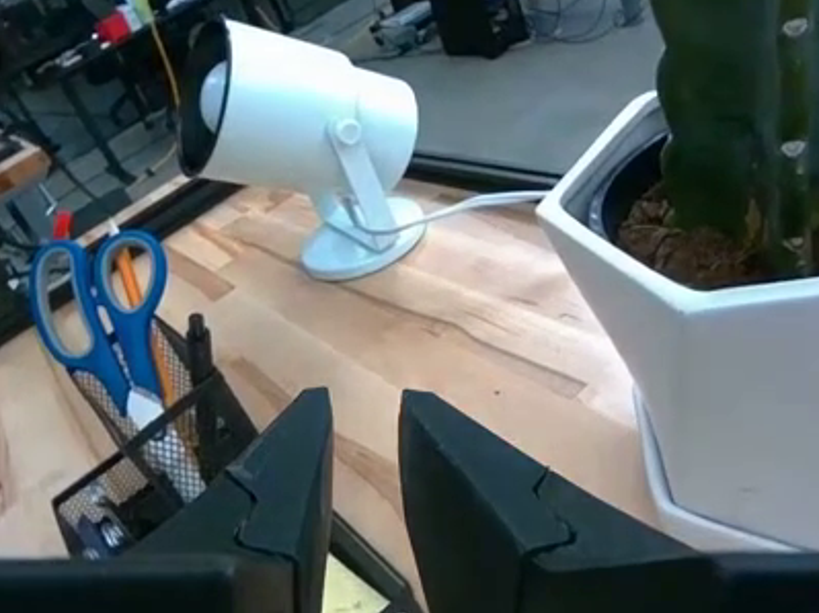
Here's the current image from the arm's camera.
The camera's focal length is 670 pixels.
Operator: To pass between the blue-handled scissors at pixel (132, 386) and the cactus at pixel (815, 68) without going around either, which side of the cactus at pixel (815, 68) should the fingers skim past, right or left?
Robot: left
Operator: If the wrist camera rolled 180 degrees about its lens axis, on which side of the cactus at pixel (815, 68) would the blue-handled scissors at pixel (132, 386) appear, left or right?
Robot: right
Operator: If the items were numbered upward starting from the bottom of the picture, which of the cactus at pixel (815, 68) or the blue-handled scissors at pixel (132, 386) gets the larger number?
Robot: the cactus
Operator: If something struck the organizer at pixel (122, 521) on its right as seen in the photo, would the organizer at pixel (122, 521) move toward the edge or the middle of the frame?
Robot: the edge
Operator: Is the sign of range_to(the cactus at pixel (815, 68)) minus range_to(the blue-handled scissors at pixel (132, 386)) negative or positive?
Robot: negative
